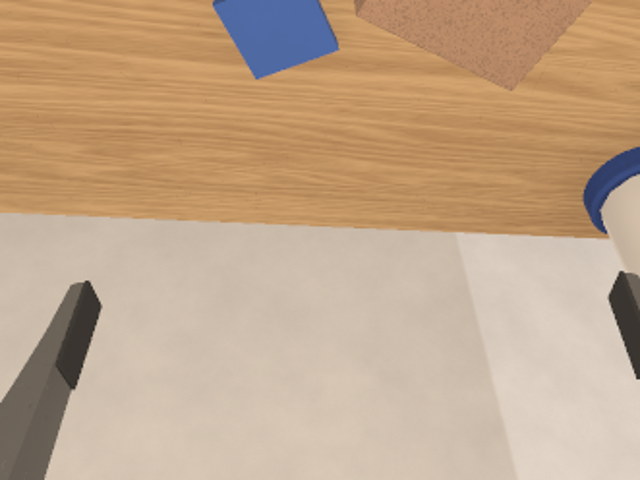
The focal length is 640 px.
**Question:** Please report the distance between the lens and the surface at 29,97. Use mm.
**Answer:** Around 416 millimetres

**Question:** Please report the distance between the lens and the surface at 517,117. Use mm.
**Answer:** Around 443 millimetres

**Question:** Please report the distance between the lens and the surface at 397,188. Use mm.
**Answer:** Around 494 millimetres

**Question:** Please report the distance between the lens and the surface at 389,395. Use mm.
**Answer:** Around 545 millimetres

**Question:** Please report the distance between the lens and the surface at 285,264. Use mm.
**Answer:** Around 620 millimetres

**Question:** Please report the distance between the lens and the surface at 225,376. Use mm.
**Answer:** Around 540 millimetres

